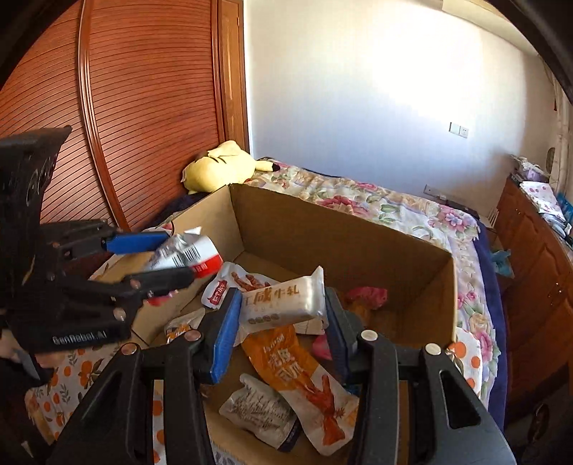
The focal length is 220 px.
Where along the depth axis is the orange chicken-feet packet seen at (301, 376), counting from the camera? A rough figure will do. Answer: approx. 19 centimeters
how far away is the wooden wardrobe seen at (143, 106) from the camera in this shot
A rough figure will do. Answer: approx. 61 centimeters
Estimate how far from the lens the spot at pixel (117, 199) is. A rough figure will do. Answer: approx. 66 centimeters
How much distance separates the camera from the spot at pixel (225, 411)? A rough figure will do. Answer: approx. 16 centimeters
Identify whichever of the white nougat packet seen at (283, 300) and the spot at pixel (109, 169) lies farther from the camera. Answer: the spot at pixel (109, 169)
The spot at pixel (310, 194) and the spot at pixel (236, 65): which is further from the camera? Answer: the spot at pixel (236, 65)
Less than 20 centimeters from the camera: is that where the spot at pixel (269, 297) is? Answer: yes
How much distance separates the camera from the spot at pixel (370, 160)? A rough figure will do. Answer: approx. 164 centimeters
